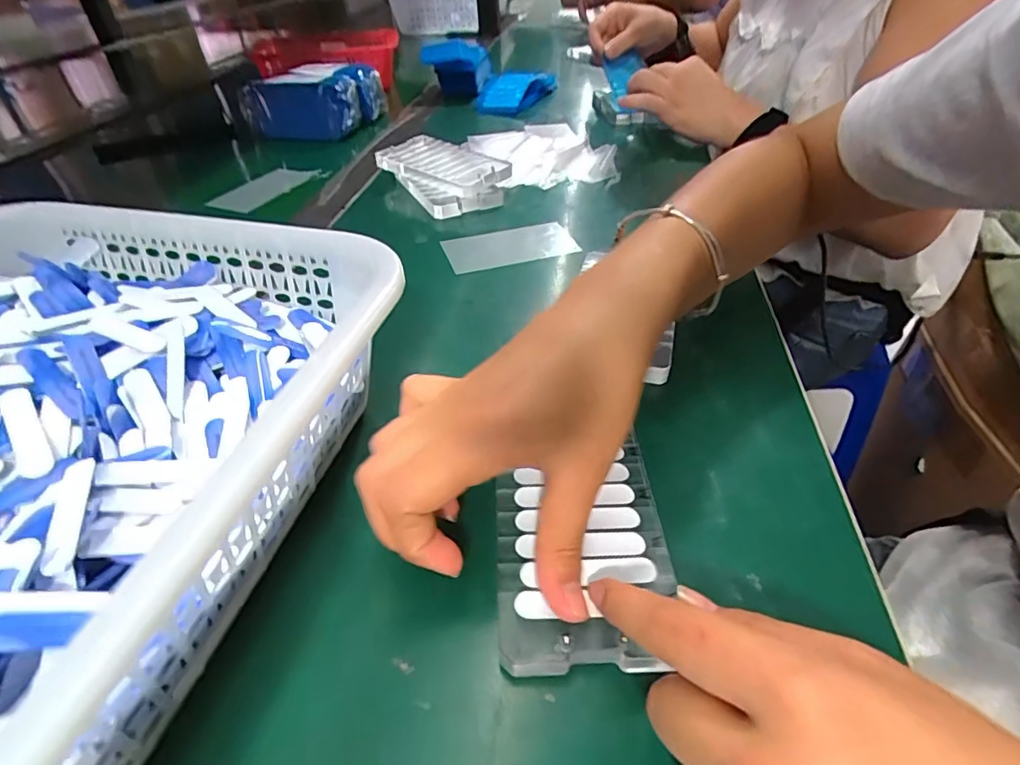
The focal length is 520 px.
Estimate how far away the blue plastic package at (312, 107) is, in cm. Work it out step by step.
Opposite edges: (240, 102), (386, 102)
Real size ≈ 18.7 cm
Size in the image = 386 - 240 = 146 px
Distance = focal length * real size / size in the image = 520 * 18.7 / 146 = 66.6 cm
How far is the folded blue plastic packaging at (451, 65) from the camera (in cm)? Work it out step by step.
Opposite edges: (420, 60), (490, 60)
Real size ≈ 10.7 cm
Size in the image = 490 - 420 = 70 px
Distance = focal length * real size / size in the image = 520 * 10.7 / 70 = 79.5 cm
